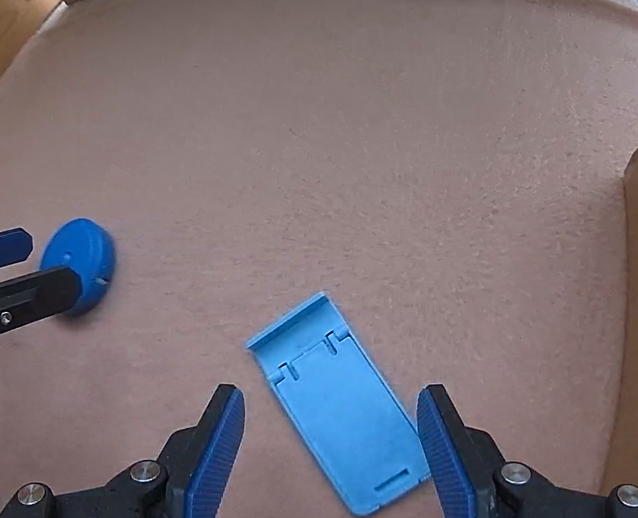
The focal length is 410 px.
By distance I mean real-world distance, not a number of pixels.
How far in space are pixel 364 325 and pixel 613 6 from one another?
0.277 m

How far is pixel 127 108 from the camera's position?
0.738ft

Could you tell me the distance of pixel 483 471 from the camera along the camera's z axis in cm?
7.1

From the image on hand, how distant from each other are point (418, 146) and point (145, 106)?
6.45 inches

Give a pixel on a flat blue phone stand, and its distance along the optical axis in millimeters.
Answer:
[339,400], 137 millimeters

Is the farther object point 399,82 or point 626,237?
point 399,82

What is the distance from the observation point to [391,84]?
185 mm

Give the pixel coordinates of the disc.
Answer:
(81, 266)

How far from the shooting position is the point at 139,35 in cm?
26.1

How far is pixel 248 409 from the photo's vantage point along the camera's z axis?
0.473ft

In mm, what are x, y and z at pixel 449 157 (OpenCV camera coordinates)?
(55, -44, 164)

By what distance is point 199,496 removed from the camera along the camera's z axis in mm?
70

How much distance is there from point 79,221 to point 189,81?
105 millimetres

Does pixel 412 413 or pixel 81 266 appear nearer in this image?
pixel 412 413

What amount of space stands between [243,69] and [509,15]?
0.161m

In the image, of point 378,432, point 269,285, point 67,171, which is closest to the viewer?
point 378,432

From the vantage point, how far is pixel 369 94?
185 millimetres

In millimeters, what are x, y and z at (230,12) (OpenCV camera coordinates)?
(-62, -173, 241)

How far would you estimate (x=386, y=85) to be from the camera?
0.609 ft
